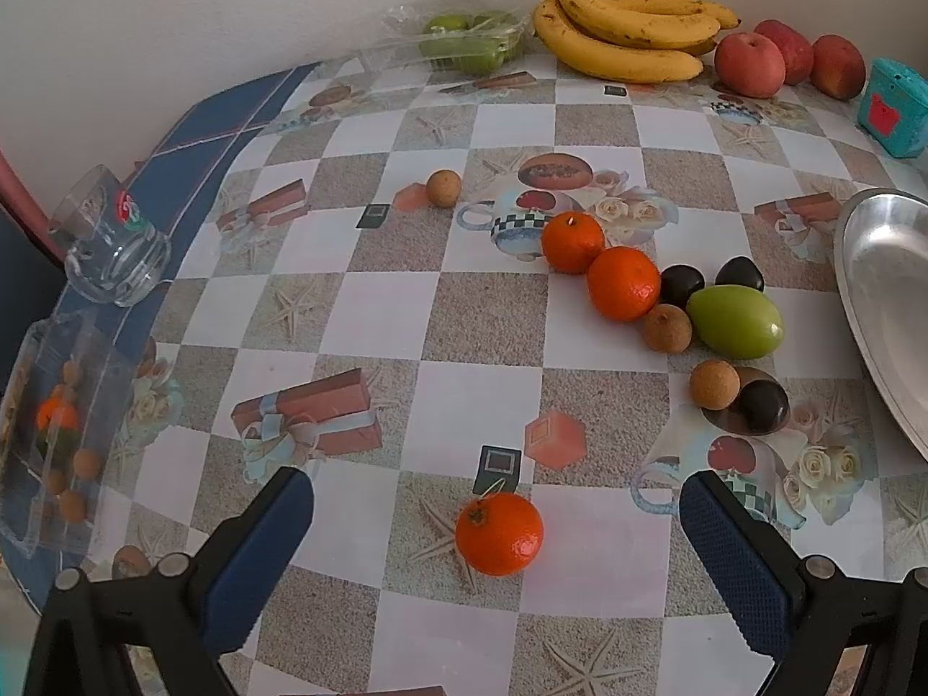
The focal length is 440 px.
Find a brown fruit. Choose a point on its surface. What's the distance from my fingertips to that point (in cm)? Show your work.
Where the fingertips would meet: pixel (491, 455), depth ≈ 13.1 cm
Brown fruit: pixel (666, 326), depth ≈ 21.2 cm
Ahead = object depth - fingertip depth = 21.2 - 13.1 = 8.1 cm
Right of the fingertips ≈ 8.9 cm
Down from the fingertips ≈ -4.2 cm
Distance = √(ahead² + right² + down²) = √(8.1² + 8.9² + (-4.2)²) = 12.7 cm
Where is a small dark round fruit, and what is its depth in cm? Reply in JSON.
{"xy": [682, 281], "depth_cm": 22.6}
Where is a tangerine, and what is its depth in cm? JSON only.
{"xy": [570, 238], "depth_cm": 23.9}
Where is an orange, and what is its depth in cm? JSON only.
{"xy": [498, 527], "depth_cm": 16.5}
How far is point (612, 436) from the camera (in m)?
0.208
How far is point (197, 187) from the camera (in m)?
0.386
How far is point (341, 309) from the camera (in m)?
0.270
